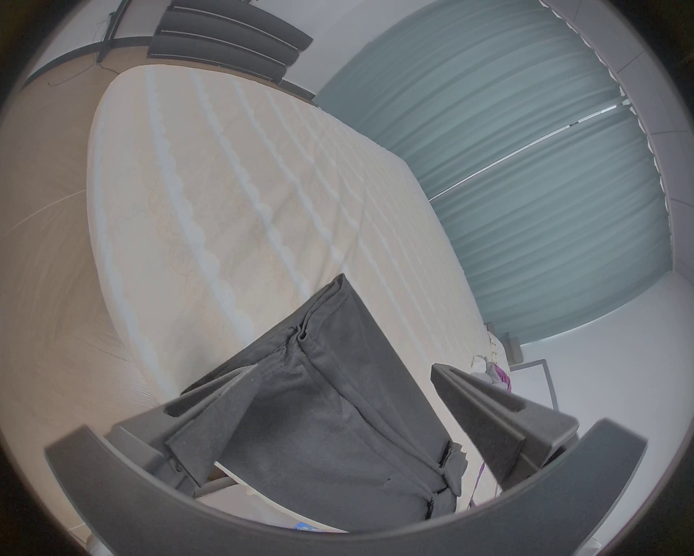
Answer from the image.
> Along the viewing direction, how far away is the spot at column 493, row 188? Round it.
46 inches
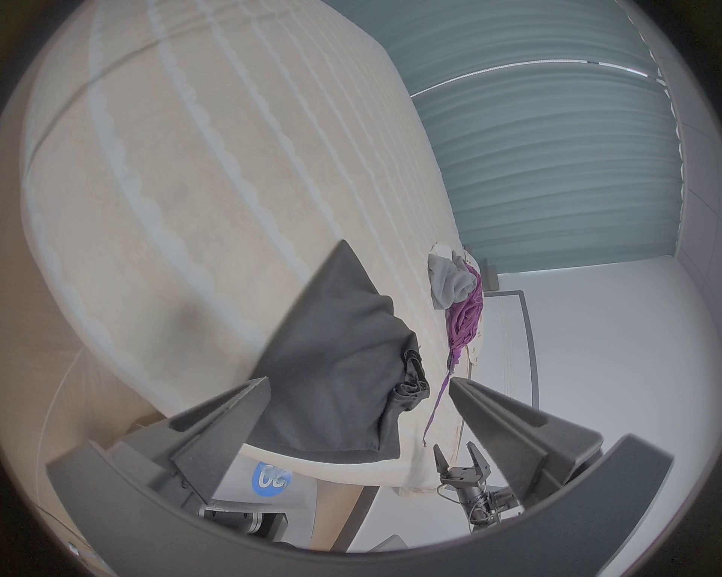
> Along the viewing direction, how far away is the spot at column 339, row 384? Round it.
8 inches
